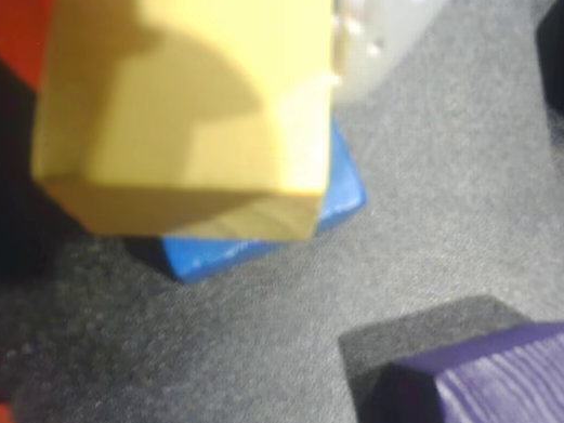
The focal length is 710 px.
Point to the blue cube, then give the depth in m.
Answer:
(217, 255), 0.075 m

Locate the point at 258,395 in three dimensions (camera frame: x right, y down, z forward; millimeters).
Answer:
(-3, 23, 90)

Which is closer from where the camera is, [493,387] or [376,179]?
[493,387]

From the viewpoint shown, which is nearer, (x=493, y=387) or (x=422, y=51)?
(x=493, y=387)

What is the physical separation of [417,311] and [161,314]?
0.108 feet

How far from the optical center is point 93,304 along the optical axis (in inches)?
3.59

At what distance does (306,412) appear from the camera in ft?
0.295

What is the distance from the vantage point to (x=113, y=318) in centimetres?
9.1

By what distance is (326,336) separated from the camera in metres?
0.091

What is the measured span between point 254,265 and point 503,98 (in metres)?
0.042

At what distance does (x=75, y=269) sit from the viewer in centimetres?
9.2

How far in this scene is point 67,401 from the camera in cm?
8.9

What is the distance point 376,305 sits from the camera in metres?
0.092

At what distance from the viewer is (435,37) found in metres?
0.098

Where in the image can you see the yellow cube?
(184, 89)

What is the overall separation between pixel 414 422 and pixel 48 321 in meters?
0.047

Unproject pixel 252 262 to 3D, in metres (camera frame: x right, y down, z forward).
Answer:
(-0.004, 0.007, 0.093)
